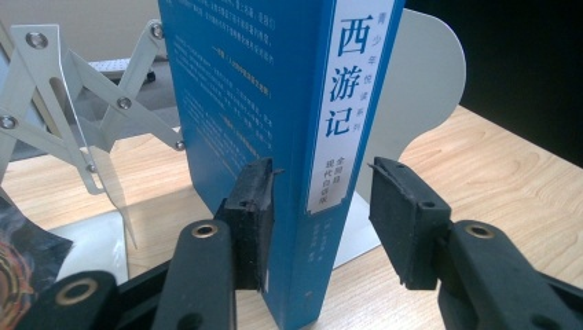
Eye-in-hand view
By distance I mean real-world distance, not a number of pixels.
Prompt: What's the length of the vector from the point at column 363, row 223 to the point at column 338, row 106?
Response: 199 mm

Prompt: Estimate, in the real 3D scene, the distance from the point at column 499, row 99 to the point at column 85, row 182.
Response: 1247 mm

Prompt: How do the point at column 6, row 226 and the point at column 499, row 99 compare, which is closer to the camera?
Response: The point at column 6, row 226

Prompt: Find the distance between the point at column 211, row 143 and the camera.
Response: 196 mm

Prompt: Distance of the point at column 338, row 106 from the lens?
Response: 93 mm

